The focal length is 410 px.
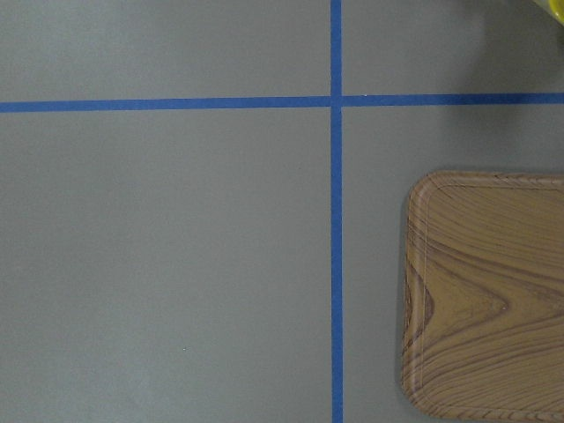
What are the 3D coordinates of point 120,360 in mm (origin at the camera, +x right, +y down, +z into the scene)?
(-154, 141, 389)

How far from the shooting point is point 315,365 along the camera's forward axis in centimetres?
37.8

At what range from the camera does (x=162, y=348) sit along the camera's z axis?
38.7 cm

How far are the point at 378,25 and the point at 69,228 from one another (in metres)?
0.35

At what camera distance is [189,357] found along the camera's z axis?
1.265 ft

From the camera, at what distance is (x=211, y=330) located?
0.38 metres

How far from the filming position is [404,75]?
37.4 cm

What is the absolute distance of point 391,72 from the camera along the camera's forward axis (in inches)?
14.74

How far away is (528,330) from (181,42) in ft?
1.33

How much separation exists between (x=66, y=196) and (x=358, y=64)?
0.993 ft

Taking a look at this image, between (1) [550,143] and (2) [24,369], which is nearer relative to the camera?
(1) [550,143]

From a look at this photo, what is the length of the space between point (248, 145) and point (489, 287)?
24.8cm

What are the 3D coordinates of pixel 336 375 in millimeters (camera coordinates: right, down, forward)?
(50, 150, 377)

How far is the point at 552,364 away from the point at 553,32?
0.29m

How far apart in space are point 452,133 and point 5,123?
423mm

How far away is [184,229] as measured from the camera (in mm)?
386

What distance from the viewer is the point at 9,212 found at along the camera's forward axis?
0.40 metres

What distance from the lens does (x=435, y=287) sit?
0.36 m

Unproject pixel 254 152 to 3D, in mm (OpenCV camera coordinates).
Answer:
(-26, -56, 382)

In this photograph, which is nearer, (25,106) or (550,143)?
(550,143)
